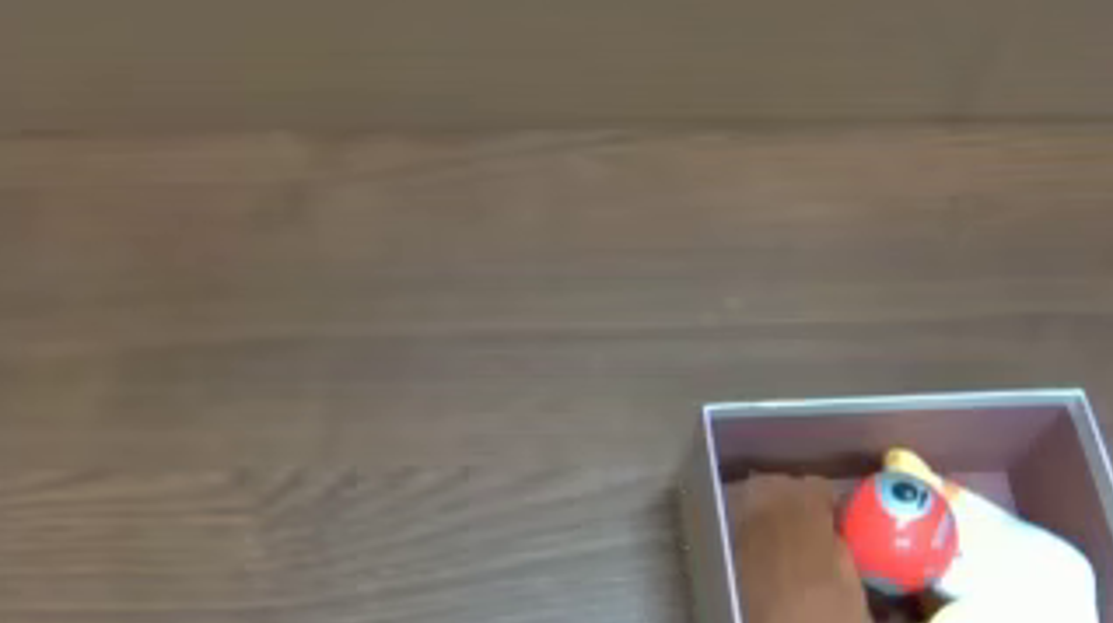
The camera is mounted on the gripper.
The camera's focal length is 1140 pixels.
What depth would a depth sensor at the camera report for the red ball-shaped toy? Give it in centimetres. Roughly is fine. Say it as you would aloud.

fifty-three centimetres

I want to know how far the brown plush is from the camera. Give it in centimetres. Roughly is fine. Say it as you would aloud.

fifty-two centimetres

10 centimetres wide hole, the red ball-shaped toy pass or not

yes

